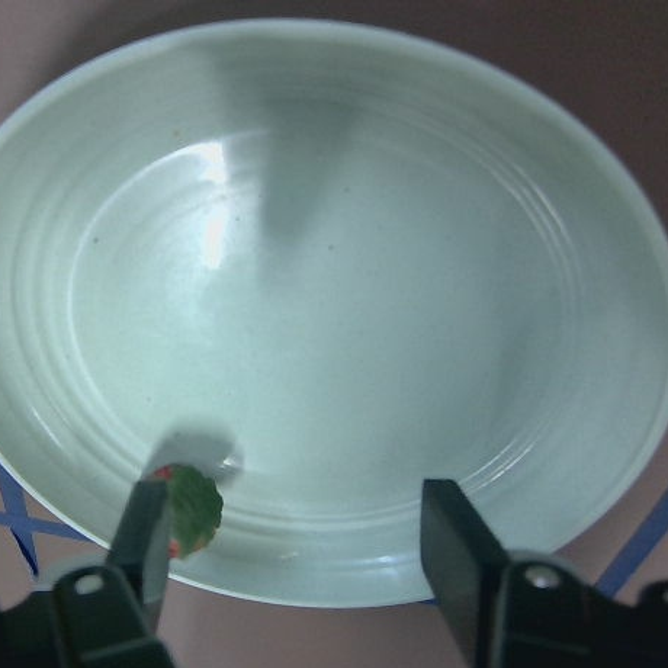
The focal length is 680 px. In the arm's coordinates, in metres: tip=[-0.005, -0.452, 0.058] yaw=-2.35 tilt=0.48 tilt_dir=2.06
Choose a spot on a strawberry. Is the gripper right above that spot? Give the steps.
Strawberry: pixel (193, 508)
Going straight down, the gripper lands at: (315, 361)
Offset right in the image ≈ -0.036 m
Offset up in the image ≈ -0.049 m
Image right, in the arm's axes = (cos(yaw), sin(yaw)) = (cos(-2.35), sin(-2.35)) = (-0.703, -0.711)
Image up, in the arm's axes = (-sin(yaw), cos(yaw)) = (0.711, -0.703)
Move = offset right · image right + offset up · image up = -0.036 · (-0.703, -0.711) + (-0.049) · (0.711, -0.703) = (-0.010, 0.060) m
Target = tip + move = (-0.005, -0.452) + (-0.010, 0.060) = (-0.015, -0.392) m
Length of the move = √((-0.010)² + 0.060²) = 0.061 m
Lined up (within 0.02 m)? 0.061 ≥ 0.02, so no
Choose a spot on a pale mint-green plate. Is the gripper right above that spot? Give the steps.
Pale mint-green plate: pixel (352, 291)
Going straight down, the gripper lands at: (315, 361)
Offset right in the image ≈ 0.009 m
Offset up in the image ≈ 0.026 m
Image right, in the arm's axes = (cos(yaw), sin(yaw)) = (cos(-2.35), sin(-2.35)) = (-0.703, -0.711)
Image up, in the arm's axes = (-sin(yaw), cos(yaw)) = (0.711, -0.703)
Move = offset right · image right + offset up · image up = 0.009 · (-0.703, -0.711) + 0.026 · (0.711, -0.703) = (0.012, -0.025) m
Target = tip + move = (-0.005, -0.452) + (0.012, -0.025) = (0.007, -0.477) m
Length of the move = √(0.012² + (-0.025)²) = 0.028 m
Lined up (within 0.02 m)? 0.028 ≥ 0.02, so no
